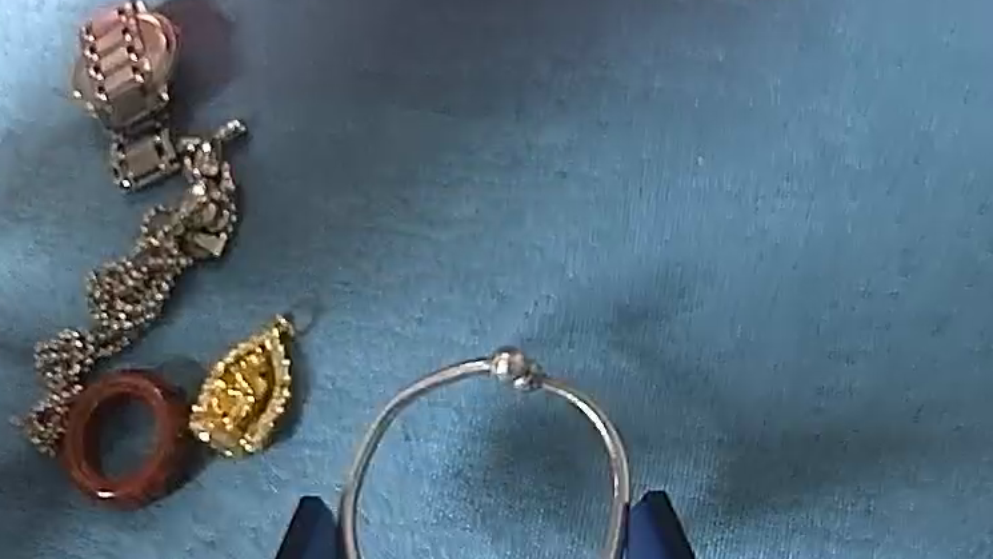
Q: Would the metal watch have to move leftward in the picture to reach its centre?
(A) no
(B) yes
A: A
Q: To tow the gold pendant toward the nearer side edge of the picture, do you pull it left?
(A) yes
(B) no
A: A
